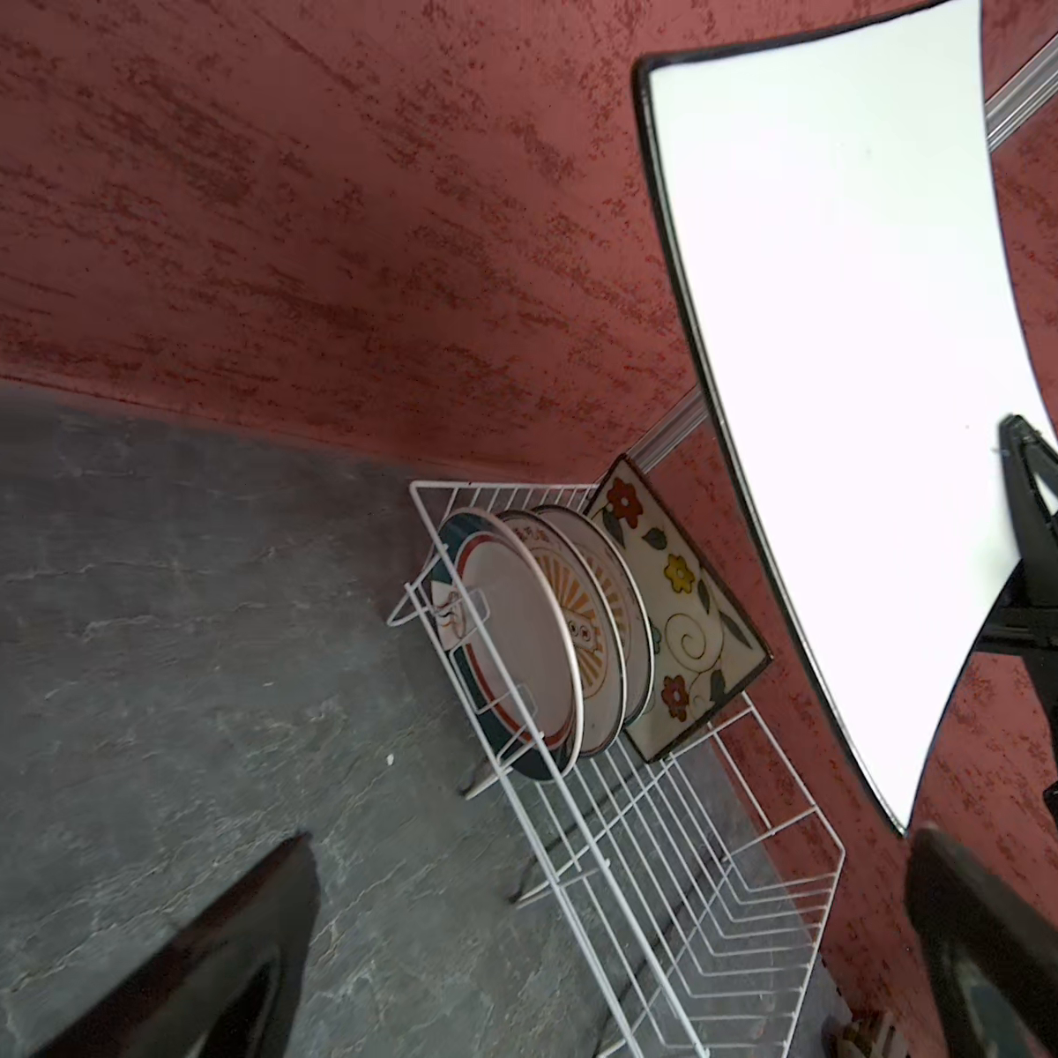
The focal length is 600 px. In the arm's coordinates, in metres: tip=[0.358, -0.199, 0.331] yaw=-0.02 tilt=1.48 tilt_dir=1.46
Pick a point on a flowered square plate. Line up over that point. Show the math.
Flowered square plate: at (678, 596)
Where the gripper would land: below the image
Gap right in the image: about 0.211 m
Gap up in the image: about 0.346 m
Image right, in the arm's axes = (cos(yaw), sin(yaw)) = (cos(-0.02), sin(-0.02)) = (1.000, -0.020)
Image up, in the arm's axes = (-sin(yaw), cos(yaw)) = (0.020, 1.000)
Move = gap right * image right + gap up * image up = 0.211 * (1.000, -0.020) + 0.346 * (0.020, 1.000) = (0.218, 0.342) m
Goal = tip + move = (0.358, -0.199) + (0.218, 0.342) = (0.576, 0.143) m
Length of the move = sqrt(0.218^2 + 0.342^2) = 0.406 m
Lined up before the move (within 0.02 m)? 0.406 >= 0.02, so no
